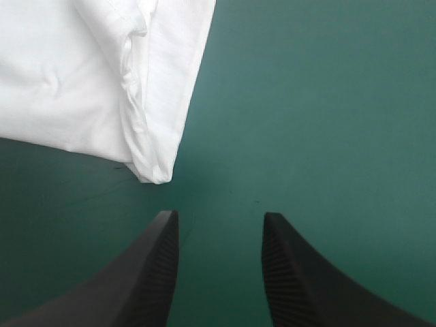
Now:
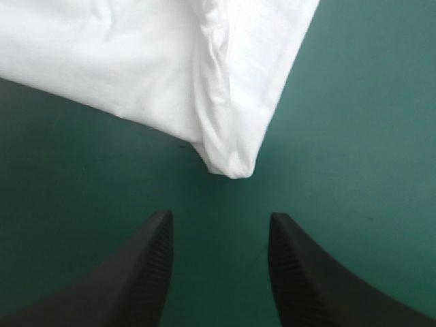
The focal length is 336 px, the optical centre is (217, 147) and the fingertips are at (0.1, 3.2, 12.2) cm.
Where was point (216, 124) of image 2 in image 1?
[140, 146]
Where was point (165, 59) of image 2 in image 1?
[100, 107]
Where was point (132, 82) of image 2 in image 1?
[77, 125]
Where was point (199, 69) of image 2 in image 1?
[124, 111]
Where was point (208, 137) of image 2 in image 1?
[135, 156]
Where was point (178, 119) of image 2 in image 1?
[113, 147]
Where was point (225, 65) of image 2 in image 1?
[140, 106]
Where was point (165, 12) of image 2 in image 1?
[97, 76]
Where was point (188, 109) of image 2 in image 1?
[120, 139]
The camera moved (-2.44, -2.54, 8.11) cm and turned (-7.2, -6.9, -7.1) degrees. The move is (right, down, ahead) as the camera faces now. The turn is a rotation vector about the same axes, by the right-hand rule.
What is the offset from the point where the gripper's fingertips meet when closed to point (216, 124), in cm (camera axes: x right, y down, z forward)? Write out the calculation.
In image 1: (140, 146)
Lens distortion: small
Without the rotation = (140, 146) rotated by (7.2, 6.9, 7.1) degrees = (184, 97)
Parallax in x = 184 - 216 = -32 px
Pixels from centre = 184 - 217 = -33 px
Depth = (focal length × move right - pixels from centre × move ahead) / parallax = (336 × (-2.44) - (-33) × 8.11) / (-32) = (-819.84 - (-267.63)) / (-32) = -552.21 / (-32) = 17.3 cm
Right of the camera = (x - centre x) × depth / focal length = (216 - 217) × 17.3 / 336 = -0.1 cm
Down from the camera = (y - centre y) × depth / focal length = (124 - 147) × 17.3 / 336 = -1.2 cm
From the fingertips = (right, down, depth) - fingertips = (-0.1, -1.2, 17.3) - (0.1, 3.2, 12.2) = (-0.2, -4.4, 5.1) cm
Would closing now pinch that exact spot? no
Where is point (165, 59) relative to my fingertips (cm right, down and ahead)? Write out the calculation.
In image 1: (100, 107)
Lens distortion: small
Without the rotation = (100, 107) rotated by (7.2, 6.9, 7.1) degrees = (150, 54)
Parallax in x = 150 - 165 = -15 px
Pixels from centre = 150 - 217 = -67 px
Depth = (focal length × move right - pixels from centre × move ahead) / parallax = (336 × (-2.44) - (-67) × 8.11) / (-15) = (-819.84 - (-543.37)) / (-15) = -276.47 / (-15) = 18.4 cm
Right of the camera = (x - centre x) × depth / focal length = (165 - 217) × 18.4 / 336 = -2.8 cm
Down from the camera = (y - centre y) × depth / focal length = (59 - 147) × 18.4 / 336 = -4.8 cm
From the fingertips = (right, down, depth) - fingertips = (-2.8, -4.8, 18.4) - (0.1, 3.2, 12.2) = (-2.9, -8.0, 6.2) cm
Would closing now pinch that exact spot? no
